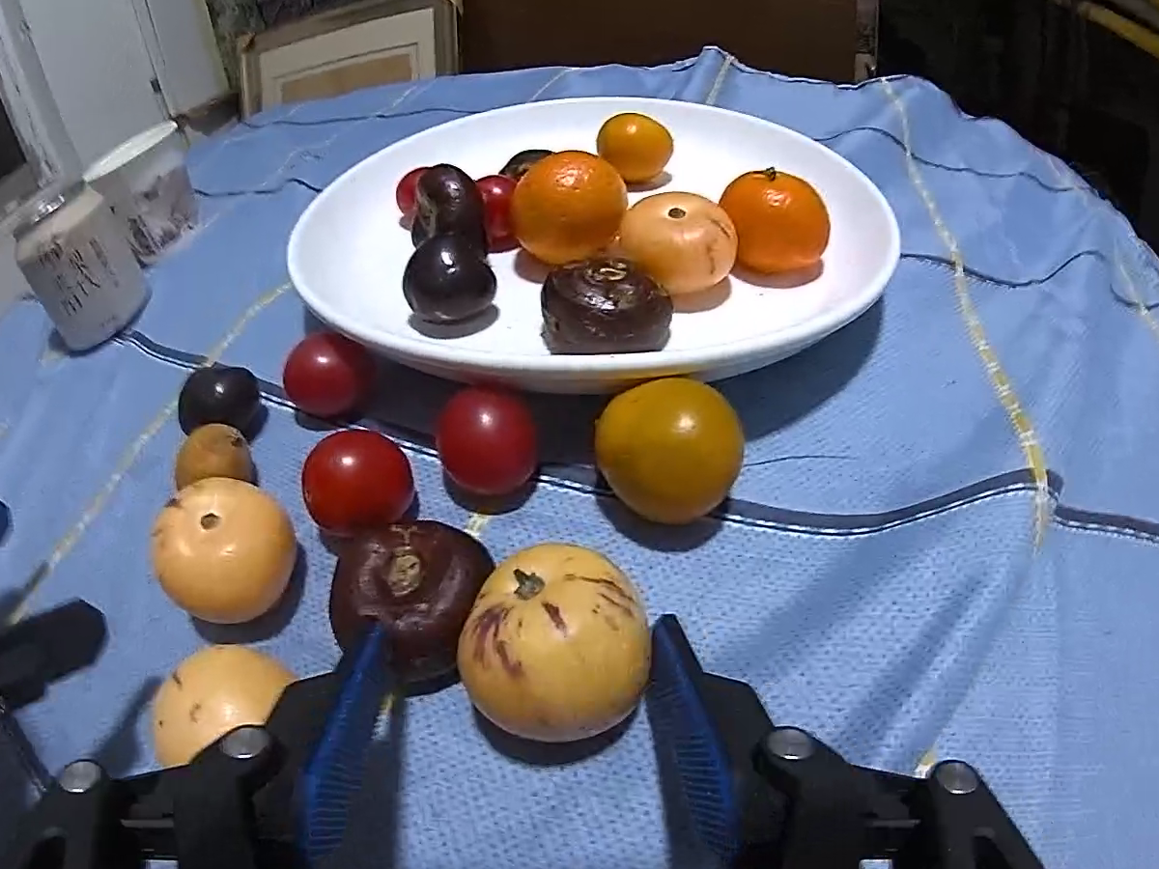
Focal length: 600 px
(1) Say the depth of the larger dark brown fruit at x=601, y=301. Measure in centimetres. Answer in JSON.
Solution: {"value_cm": 17.4}
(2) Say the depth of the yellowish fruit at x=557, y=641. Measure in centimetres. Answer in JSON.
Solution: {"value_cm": 10.2}
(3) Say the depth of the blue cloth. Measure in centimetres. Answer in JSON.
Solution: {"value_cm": 10.8}
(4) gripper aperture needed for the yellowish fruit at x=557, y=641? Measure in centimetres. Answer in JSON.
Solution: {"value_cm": 3.6}
